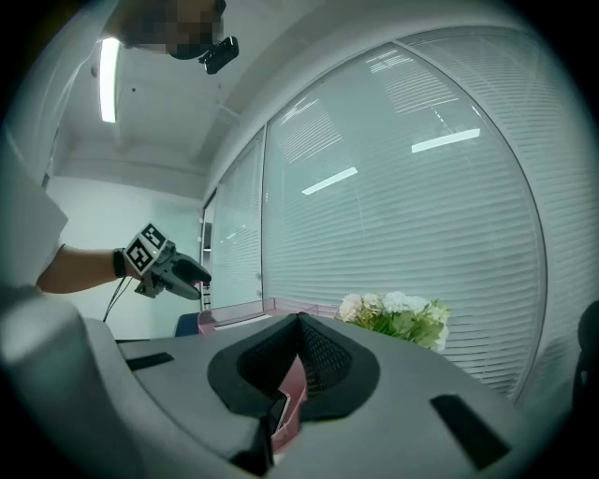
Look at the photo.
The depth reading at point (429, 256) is 11.5 in.
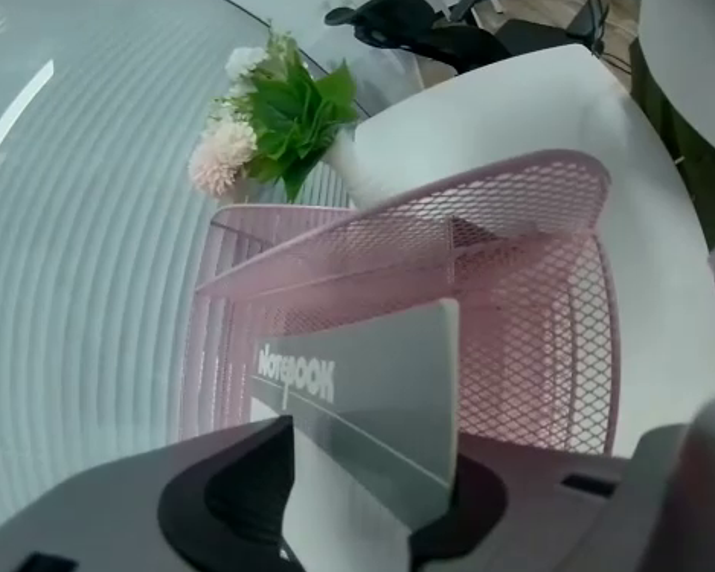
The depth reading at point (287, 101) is 8.8 in.
